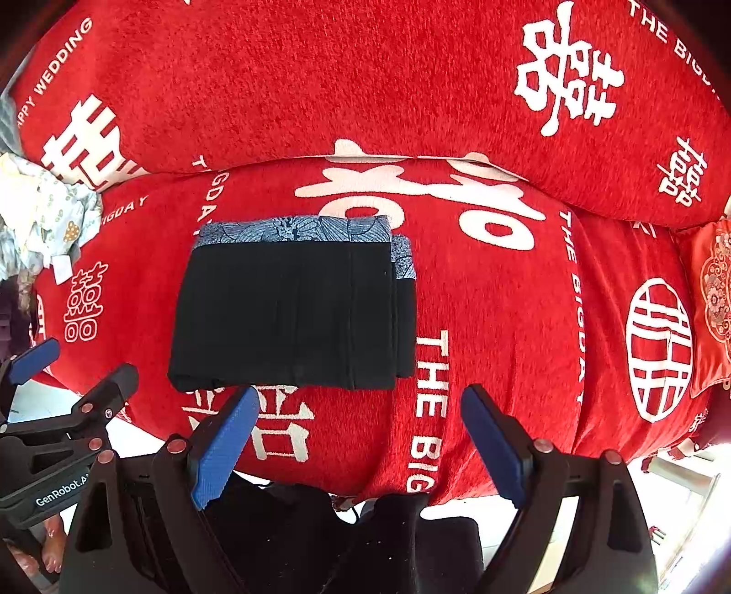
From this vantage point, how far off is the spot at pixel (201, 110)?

About 292 millimeters

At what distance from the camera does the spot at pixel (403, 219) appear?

About 387 millimeters

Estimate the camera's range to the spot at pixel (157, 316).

About 395 millimeters

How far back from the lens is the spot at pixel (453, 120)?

About 298 millimeters

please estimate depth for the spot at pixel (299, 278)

About 309 millimeters

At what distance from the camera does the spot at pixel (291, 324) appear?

About 297 millimeters

